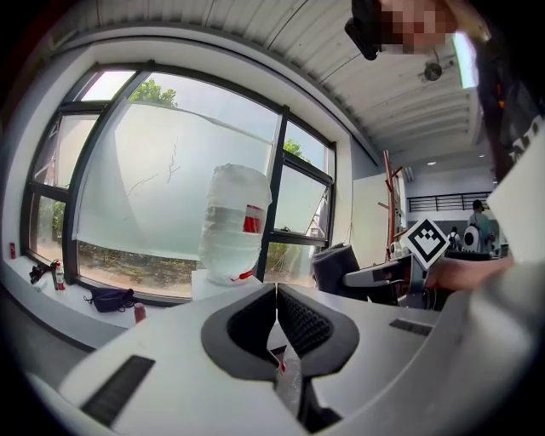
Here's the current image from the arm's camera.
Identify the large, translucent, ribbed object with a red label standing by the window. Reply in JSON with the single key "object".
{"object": "large water bottle"}
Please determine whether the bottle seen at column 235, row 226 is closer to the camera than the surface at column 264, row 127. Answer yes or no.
yes
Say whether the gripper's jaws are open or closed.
The gripper's jaws look nearly closed, with their tips together.
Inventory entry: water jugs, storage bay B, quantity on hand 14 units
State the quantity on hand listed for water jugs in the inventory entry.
The inventory entry lists 14 units of water jugs on hand.
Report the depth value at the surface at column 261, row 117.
119.1cm
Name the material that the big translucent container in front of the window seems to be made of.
Clear plastic
